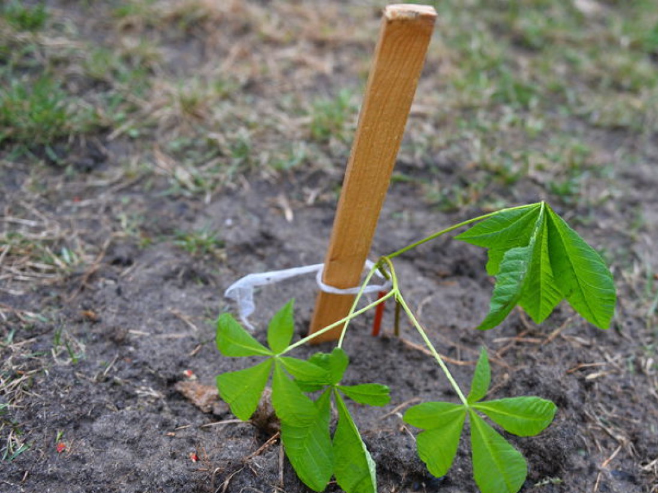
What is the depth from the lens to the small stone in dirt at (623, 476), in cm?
61.6
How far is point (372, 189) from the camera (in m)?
0.510
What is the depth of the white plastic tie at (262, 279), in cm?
59.3
